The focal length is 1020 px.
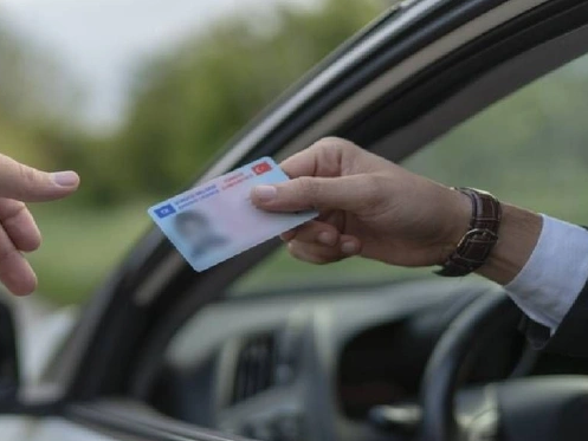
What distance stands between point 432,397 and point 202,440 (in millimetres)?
695

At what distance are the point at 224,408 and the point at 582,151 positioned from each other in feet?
17.5

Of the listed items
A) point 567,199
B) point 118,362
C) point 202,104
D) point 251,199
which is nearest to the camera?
point 251,199

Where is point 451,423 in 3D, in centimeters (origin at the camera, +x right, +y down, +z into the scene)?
(34, 44, 223)

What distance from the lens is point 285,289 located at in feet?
11.5

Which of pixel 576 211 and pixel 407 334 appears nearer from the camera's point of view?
pixel 407 334

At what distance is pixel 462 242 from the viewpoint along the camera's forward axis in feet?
5.36

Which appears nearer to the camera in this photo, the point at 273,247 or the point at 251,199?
the point at 251,199

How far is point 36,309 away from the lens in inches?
528

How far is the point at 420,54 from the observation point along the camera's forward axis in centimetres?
152

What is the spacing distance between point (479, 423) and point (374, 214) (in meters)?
0.90

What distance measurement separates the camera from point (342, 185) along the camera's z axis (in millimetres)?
1496

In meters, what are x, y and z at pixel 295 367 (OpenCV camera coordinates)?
(0.00, 0.40, 2.80)

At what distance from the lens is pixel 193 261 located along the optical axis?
4.67ft

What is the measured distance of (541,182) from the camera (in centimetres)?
436

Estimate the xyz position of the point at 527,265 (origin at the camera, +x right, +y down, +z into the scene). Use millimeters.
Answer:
(369, 71, 1630)

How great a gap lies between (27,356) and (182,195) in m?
1.80

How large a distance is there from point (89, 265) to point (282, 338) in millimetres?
14995

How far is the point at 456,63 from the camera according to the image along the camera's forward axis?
153 centimetres

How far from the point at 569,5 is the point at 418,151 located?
1.43 feet

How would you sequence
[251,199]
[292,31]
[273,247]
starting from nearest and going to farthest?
[251,199], [273,247], [292,31]

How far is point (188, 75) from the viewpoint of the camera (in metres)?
24.6

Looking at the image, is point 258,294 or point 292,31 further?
point 292,31
